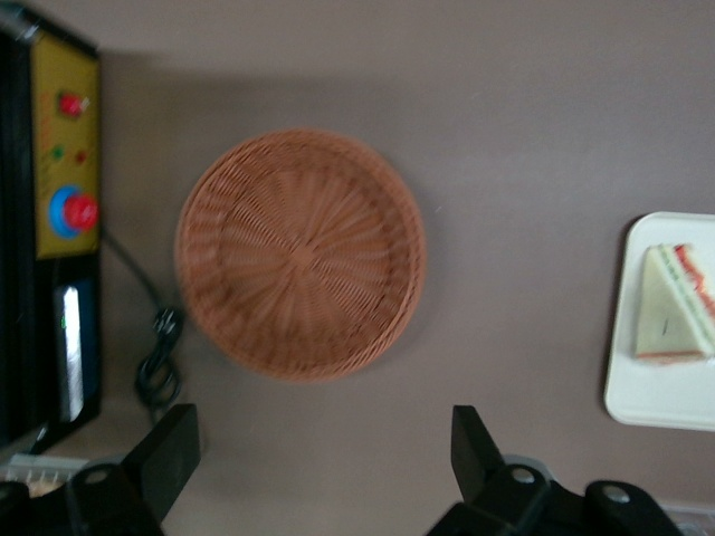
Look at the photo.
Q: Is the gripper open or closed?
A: The gripper is open.
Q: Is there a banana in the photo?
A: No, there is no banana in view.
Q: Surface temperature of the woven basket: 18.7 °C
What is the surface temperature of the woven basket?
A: The woven basket's surface temperature is 18.7 °C.
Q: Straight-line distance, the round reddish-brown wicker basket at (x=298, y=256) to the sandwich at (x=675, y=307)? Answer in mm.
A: 466 mm
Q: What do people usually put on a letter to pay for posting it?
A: A postage stamp
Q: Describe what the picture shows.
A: A robot gripper is over a grey surface with a round woven basket in the middle, a wedge-shaped sandwich on a white tray at the right, and a black and yellow box with a red button at the left.
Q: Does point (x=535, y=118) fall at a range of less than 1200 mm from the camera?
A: yes
